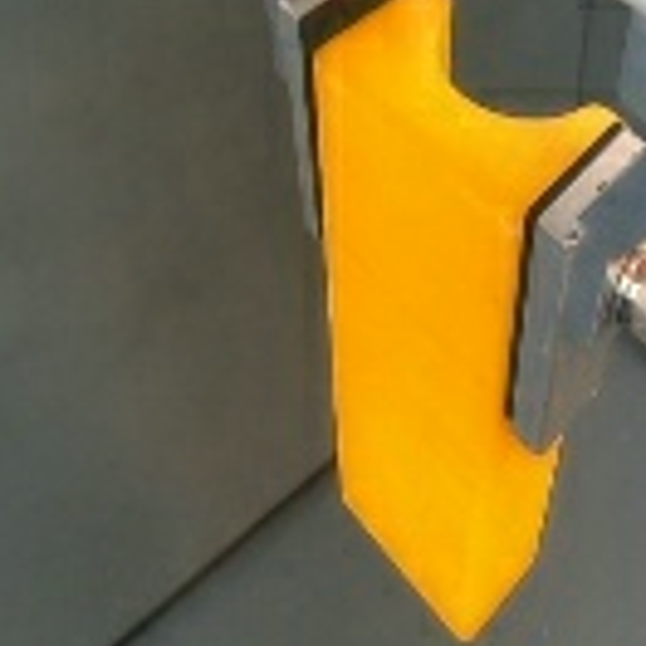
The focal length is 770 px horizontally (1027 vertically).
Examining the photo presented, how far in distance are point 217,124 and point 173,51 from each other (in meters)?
0.025

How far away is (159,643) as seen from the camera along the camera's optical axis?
294mm

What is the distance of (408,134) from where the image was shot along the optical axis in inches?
4.89

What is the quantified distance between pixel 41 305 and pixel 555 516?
0.213 metres

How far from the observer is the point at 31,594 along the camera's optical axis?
0.273 metres

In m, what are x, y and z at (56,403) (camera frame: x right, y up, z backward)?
(-0.093, -0.022, -0.279)

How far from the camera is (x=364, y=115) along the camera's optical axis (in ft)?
0.427

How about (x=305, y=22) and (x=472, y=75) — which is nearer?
(x=305, y=22)

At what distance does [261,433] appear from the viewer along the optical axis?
1.030 feet

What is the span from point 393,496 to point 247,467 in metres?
0.145

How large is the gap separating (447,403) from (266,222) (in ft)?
0.609

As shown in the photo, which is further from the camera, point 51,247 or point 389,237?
point 51,247

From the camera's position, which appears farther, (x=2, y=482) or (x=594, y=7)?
(x=594, y=7)

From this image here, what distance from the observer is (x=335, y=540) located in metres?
0.316

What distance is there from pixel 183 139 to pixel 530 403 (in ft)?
0.685

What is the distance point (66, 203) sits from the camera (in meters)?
0.283

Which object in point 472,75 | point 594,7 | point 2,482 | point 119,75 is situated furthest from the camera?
point 594,7

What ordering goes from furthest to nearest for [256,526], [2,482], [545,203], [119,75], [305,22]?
[256,526]
[119,75]
[2,482]
[305,22]
[545,203]

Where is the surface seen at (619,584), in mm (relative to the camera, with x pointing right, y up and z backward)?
(123, -82, -301)

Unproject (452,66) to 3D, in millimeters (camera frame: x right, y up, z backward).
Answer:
(61, 89, -361)

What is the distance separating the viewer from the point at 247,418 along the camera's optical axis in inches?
12.24

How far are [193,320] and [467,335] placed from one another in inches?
7.42

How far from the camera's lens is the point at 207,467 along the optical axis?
0.303 m
